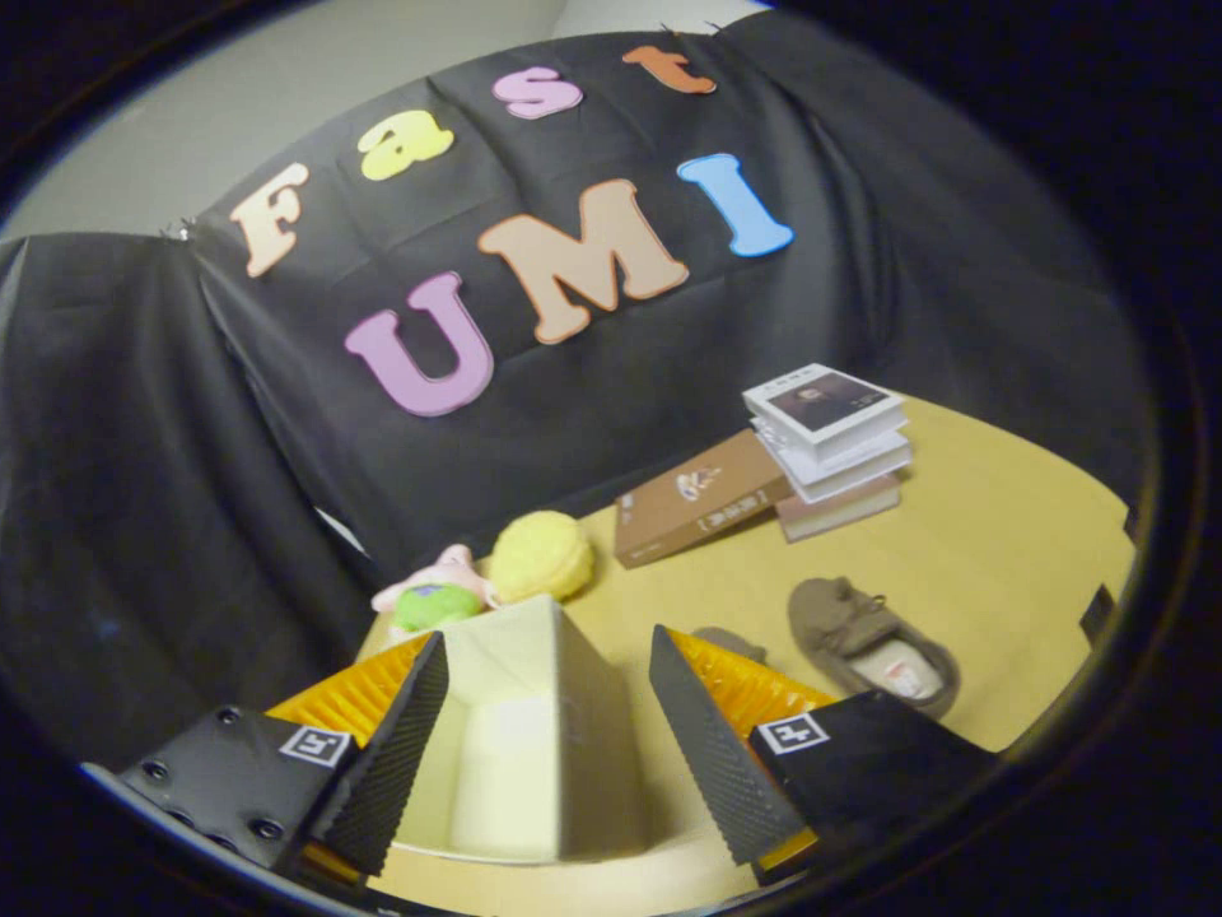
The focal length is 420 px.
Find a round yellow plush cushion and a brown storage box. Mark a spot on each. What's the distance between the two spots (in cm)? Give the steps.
Round yellow plush cushion: at (544, 549), depth ≈ 56.1 cm
Brown storage box: at (724, 485), depth ≈ 54.9 cm
Offset in the image plane ≈ 27.1 cm
Depth offset = 56.1 - 54.9 = 1.2 cm
Total distance = sqrt(offset in the image plane^2 + depth offset^2) = sqrt(27.1^2 + 1.2^2) = 27.1 cm
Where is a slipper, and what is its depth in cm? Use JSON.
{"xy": [866, 647], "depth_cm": 21.8}
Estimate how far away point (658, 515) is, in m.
0.592
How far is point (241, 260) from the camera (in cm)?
74.6
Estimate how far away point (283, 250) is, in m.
0.746
